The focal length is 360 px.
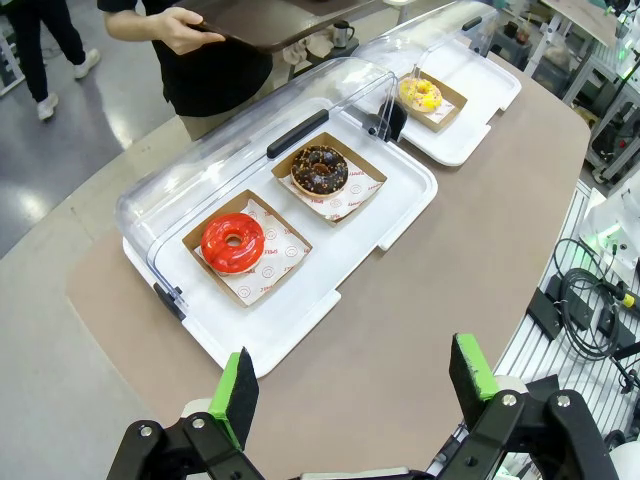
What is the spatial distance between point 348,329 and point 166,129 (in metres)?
1.72

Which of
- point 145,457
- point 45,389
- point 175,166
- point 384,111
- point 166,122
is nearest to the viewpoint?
point 145,457

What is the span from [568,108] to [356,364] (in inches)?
36.76

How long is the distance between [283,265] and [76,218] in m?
1.51

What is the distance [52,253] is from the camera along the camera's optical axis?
1400mm

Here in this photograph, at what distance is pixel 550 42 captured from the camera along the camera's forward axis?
169.3 centimetres

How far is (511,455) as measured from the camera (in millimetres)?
546

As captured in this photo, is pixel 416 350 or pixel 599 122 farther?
pixel 599 122

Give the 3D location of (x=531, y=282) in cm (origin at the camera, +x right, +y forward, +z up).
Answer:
(37.1, 55.7, -6.5)

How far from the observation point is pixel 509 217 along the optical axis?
612 millimetres

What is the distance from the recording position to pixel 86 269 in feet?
1.62

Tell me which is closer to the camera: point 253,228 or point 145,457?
point 145,457

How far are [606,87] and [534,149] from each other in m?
2.51

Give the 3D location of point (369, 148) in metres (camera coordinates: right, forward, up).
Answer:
(0.089, 0.625, 0.172)

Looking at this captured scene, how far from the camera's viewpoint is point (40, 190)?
5.079 ft

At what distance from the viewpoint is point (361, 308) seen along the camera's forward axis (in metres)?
0.51

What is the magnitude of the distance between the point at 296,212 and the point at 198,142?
20.2 centimetres

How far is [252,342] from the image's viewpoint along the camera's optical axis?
0.47m

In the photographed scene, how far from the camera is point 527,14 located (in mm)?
3246

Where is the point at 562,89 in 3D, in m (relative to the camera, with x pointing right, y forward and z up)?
(1.733, 2.001, 1.110)

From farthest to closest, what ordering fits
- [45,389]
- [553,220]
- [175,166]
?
[45,389]
[553,220]
[175,166]

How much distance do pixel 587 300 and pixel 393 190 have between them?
1.953 ft

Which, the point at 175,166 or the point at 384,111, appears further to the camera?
the point at 384,111
